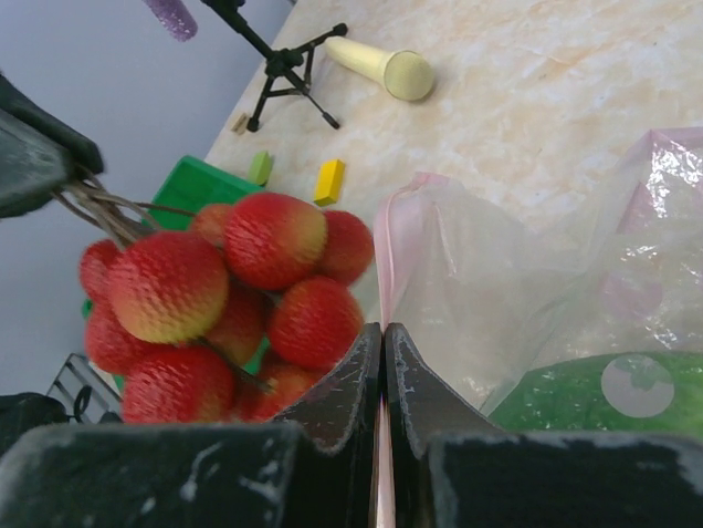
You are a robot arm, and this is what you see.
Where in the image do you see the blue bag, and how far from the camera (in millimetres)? I can't see the blue bag here.
